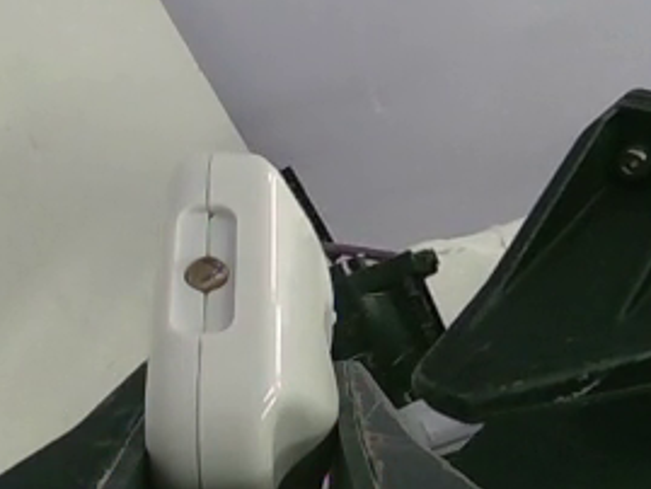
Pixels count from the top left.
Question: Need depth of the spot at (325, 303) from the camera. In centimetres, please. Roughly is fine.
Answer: 13 centimetres.

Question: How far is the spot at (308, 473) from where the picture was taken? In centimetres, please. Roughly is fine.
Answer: 11 centimetres.

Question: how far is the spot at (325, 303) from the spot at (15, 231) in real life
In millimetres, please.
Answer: 374 millimetres.

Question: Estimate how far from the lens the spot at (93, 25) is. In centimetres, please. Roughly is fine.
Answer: 63 centimetres.

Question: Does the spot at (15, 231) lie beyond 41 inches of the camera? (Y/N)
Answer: N.

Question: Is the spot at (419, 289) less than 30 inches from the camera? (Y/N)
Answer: Y.

